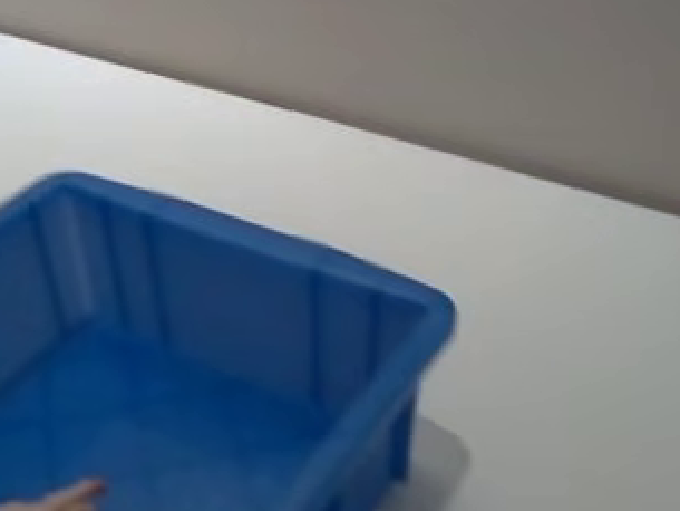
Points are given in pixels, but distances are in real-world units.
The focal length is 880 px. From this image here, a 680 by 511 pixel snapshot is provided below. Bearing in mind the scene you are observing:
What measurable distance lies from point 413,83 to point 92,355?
254 millimetres

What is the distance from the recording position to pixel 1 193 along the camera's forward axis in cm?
48.2

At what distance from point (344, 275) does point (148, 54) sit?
1.165ft

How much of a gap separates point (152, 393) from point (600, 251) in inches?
9.12

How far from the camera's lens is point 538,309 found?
40.7 cm

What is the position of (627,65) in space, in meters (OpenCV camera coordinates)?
(0.142, -0.093, 0.454)

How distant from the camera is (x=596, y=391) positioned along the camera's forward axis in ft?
1.196

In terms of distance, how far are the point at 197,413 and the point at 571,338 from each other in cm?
16.8

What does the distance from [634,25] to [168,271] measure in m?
0.258

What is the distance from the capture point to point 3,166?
1.656ft

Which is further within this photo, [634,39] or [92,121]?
[92,121]

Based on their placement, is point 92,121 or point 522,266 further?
point 92,121

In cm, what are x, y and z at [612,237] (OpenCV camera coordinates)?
(13.6, -0.8, 45.1)

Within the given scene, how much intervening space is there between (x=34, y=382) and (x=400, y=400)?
16.7 cm

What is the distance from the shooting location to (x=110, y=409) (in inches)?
13.44

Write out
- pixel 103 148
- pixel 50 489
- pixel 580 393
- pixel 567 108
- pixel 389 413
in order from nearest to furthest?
pixel 389 413 → pixel 50 489 → pixel 580 393 → pixel 567 108 → pixel 103 148

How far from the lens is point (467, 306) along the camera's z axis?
0.407 meters

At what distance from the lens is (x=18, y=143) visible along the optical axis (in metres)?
0.525

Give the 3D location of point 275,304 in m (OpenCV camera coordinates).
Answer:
(-0.024, 0.019, 0.327)

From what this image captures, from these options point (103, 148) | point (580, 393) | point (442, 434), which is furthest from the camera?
point (103, 148)

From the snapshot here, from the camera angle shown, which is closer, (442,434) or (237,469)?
(237,469)

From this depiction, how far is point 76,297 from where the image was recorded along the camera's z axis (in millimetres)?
374

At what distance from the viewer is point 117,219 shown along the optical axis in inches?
13.61
